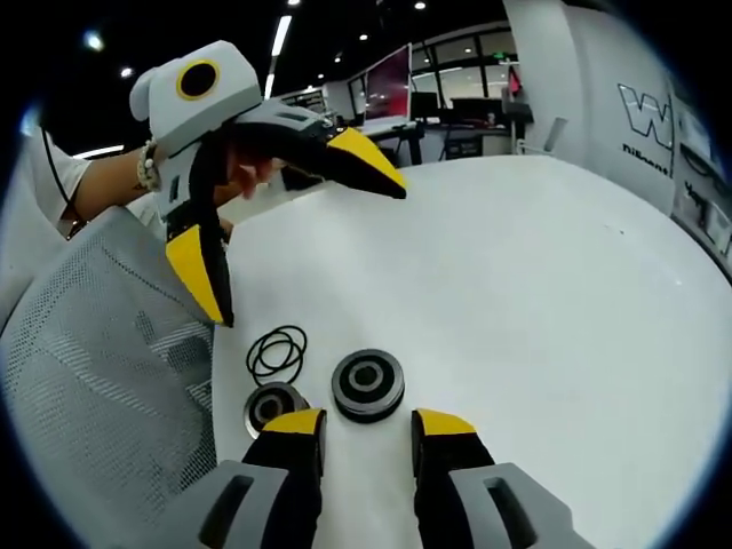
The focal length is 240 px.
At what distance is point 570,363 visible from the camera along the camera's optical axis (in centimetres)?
12.2

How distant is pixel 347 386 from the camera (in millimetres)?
129

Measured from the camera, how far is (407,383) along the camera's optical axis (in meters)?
0.143

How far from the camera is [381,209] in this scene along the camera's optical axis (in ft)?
1.163

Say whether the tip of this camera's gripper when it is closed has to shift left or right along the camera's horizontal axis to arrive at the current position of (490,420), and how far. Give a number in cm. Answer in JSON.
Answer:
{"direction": "right", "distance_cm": 6.6}

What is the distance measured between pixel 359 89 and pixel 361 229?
534.0 cm

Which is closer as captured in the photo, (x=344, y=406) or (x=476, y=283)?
(x=344, y=406)

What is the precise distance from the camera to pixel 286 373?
162 millimetres

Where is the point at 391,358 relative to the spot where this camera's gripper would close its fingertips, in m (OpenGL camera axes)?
(0.009, 0.023, -0.011)

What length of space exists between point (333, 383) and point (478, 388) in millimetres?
89

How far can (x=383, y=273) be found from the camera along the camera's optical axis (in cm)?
23.1

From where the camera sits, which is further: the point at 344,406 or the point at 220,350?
the point at 220,350

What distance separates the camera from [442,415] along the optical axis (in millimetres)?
90

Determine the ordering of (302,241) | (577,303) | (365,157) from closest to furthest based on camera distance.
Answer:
(365,157)
(577,303)
(302,241)

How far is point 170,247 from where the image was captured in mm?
81

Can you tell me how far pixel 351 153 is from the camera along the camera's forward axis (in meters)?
0.106

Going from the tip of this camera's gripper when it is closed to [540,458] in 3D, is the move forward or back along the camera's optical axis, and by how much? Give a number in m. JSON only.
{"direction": "back", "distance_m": 0.041}

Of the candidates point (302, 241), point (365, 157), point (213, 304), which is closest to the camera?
point (213, 304)

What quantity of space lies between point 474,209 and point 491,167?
322mm

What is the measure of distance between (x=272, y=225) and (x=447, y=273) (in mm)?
311

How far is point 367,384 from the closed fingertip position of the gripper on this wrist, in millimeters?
11

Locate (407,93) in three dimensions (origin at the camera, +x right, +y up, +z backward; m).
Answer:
(0.094, 0.483, -0.438)

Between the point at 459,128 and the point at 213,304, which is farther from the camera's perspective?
the point at 459,128

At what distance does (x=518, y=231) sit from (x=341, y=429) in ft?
0.950

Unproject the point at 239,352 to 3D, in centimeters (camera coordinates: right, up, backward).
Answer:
(-11.1, -5.3, -18.2)

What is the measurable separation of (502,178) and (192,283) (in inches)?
22.09

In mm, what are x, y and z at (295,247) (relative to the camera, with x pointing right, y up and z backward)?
(-97, 57, -305)
